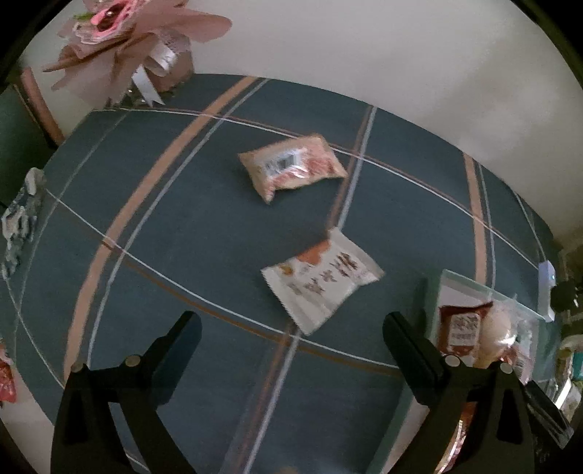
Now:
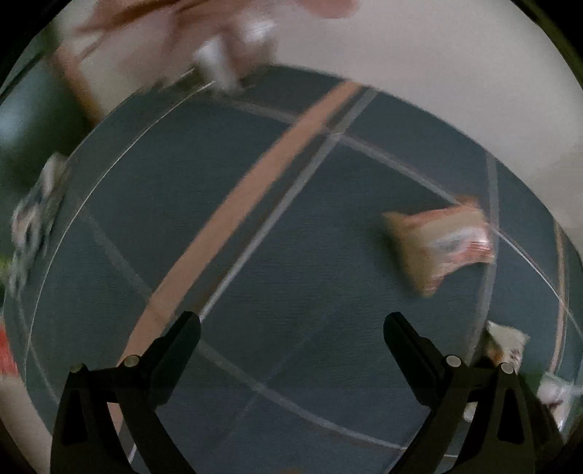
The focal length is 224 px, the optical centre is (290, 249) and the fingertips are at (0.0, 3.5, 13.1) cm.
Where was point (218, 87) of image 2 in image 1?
[150, 100]
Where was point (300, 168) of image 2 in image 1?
[195, 145]
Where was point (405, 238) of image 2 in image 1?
[247, 165]
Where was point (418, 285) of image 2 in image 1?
[262, 195]
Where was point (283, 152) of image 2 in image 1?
[186, 137]
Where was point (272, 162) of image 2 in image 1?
[179, 144]
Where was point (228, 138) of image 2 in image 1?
[154, 134]
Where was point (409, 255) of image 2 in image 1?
[250, 175]
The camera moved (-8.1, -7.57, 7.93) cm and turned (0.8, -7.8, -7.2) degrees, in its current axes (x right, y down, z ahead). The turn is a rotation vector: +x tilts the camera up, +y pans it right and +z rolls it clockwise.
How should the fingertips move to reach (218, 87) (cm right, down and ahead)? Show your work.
Match in image 1: (150, 100)
Lens distortion: too large to triangulate
Estimated depth ≈ 21.5 cm
Right of the camera ≈ -8.9 cm
Down from the camera ≈ -20.3 cm
Offset = (right, down, depth) - fingertips = (-8.9, -20.3, 21.5) - (0.0, 3.5, 13.1) = (-8.9, -23.8, 8.4) cm
If I closed now, would that point be between the fingertips? no
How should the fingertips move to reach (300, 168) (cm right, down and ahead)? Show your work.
Match in image 1: (195, 145)
Lens distortion: too large to triangulate
Estimated depth ≈ 18.9 cm
Right of the camera ≈ 0.9 cm
Down from the camera ≈ -7.1 cm
Offset = (right, down, depth) - fingertips = (0.9, -7.1, 18.9) - (0.0, 3.5, 13.1) = (0.9, -10.6, 5.8) cm
If I closed now, would that point be between the fingertips? no
